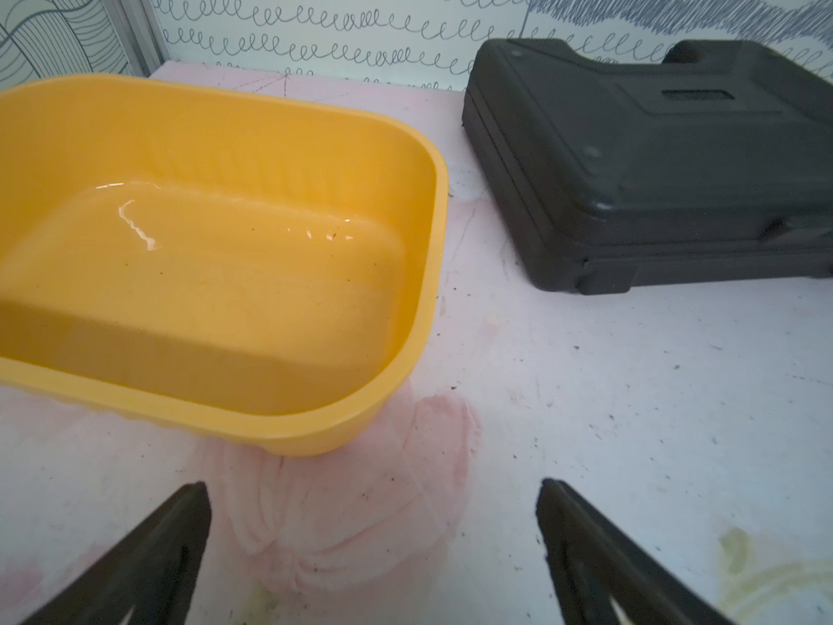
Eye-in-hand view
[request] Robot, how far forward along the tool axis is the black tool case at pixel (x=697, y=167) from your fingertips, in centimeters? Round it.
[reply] 12 centimeters
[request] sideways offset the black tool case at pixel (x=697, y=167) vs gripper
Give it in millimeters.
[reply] right: 158 millimeters
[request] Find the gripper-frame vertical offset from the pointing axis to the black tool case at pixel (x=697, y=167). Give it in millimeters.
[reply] up: 67 millimeters
